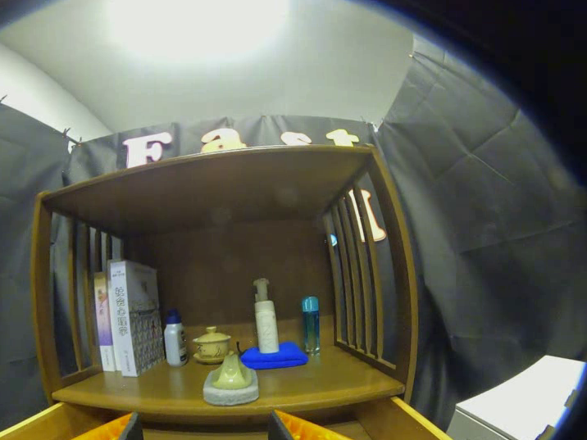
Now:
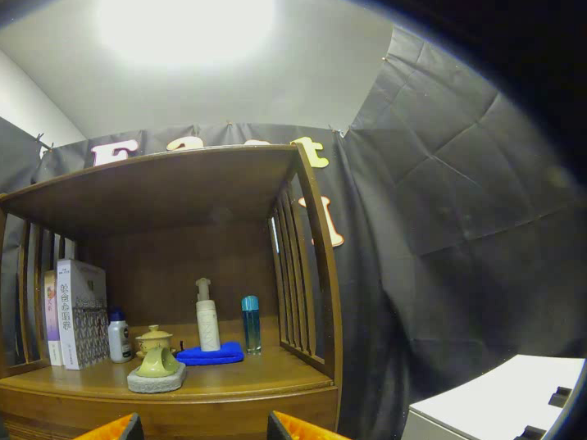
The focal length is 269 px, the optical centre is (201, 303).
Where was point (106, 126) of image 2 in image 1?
[135, 119]
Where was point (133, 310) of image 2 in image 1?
[186, 311]
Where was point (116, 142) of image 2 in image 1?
[148, 135]
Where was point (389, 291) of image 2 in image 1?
[431, 287]
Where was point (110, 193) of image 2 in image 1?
[160, 192]
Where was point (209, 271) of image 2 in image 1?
[265, 270]
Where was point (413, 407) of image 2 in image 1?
[460, 407]
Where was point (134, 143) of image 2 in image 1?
[168, 136]
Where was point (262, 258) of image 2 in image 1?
[318, 256]
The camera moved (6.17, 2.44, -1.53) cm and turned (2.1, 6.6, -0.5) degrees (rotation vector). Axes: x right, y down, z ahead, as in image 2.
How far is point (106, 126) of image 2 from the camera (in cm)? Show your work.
Same point in image 1: (135, 119)
Lens distortion: too large to triangulate
Depth by eye: about 208.3 cm
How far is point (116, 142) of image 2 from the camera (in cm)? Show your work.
Same point in image 1: (148, 135)
Lens distortion: too large to triangulate
Depth by eye: about 121.6 cm
